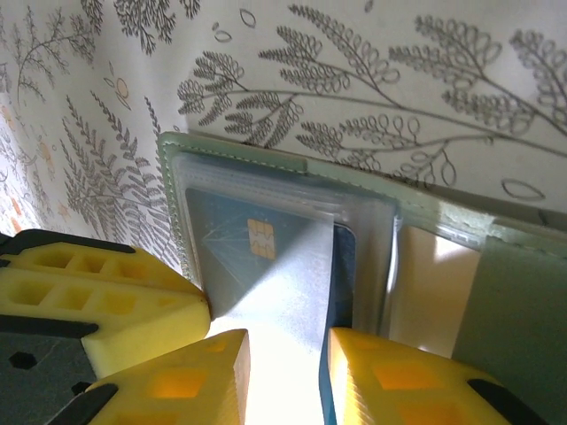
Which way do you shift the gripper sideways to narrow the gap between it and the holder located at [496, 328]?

right

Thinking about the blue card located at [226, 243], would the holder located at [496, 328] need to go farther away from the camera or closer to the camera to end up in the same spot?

farther

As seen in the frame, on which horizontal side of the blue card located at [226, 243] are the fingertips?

right

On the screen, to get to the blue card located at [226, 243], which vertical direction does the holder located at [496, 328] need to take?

up

